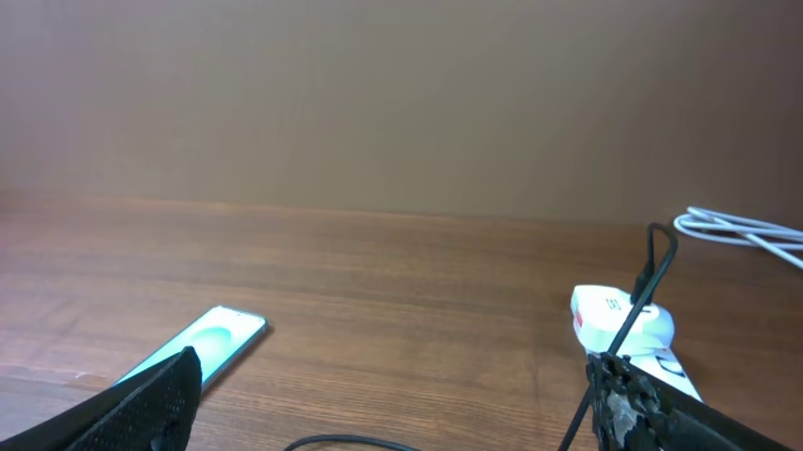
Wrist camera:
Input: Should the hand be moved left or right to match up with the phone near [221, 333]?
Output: Left
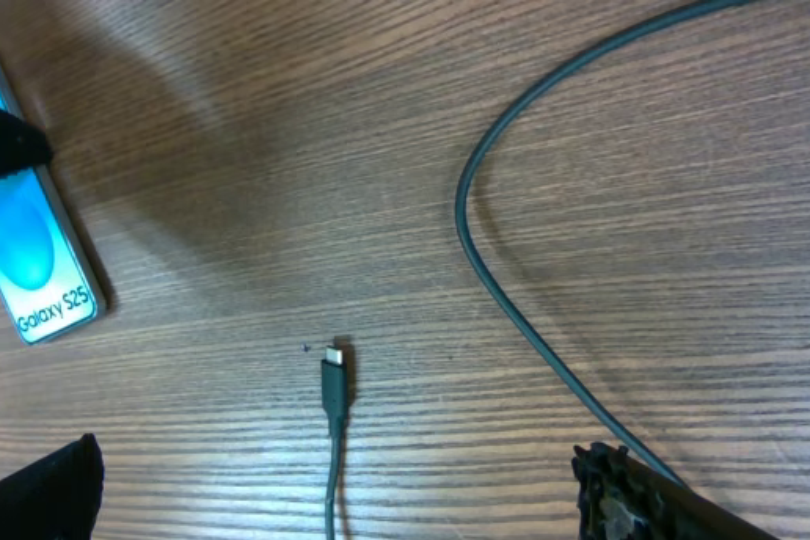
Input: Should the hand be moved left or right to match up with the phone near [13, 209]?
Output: Left
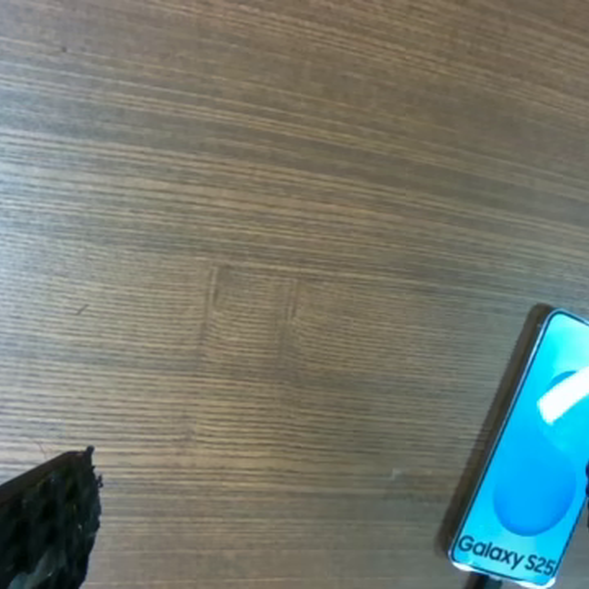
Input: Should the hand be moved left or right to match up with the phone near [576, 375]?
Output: Right
